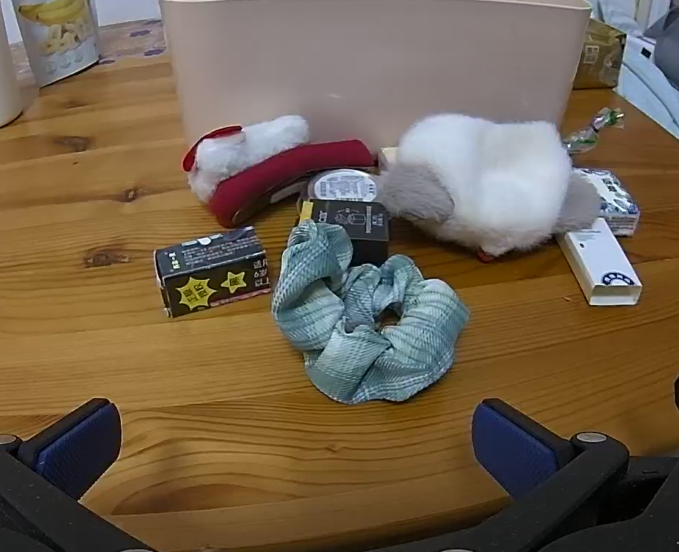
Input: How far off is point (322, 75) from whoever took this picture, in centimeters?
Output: Maybe 29.5 cm.
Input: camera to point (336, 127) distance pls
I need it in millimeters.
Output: I'd estimate 321 mm.
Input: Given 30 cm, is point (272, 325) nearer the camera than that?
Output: Yes.
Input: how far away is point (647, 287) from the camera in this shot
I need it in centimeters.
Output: Roughly 27.4 cm from the viewpoint.
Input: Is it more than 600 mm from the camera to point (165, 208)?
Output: No.
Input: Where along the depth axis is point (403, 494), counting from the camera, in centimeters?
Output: It's about 18.3 cm away.
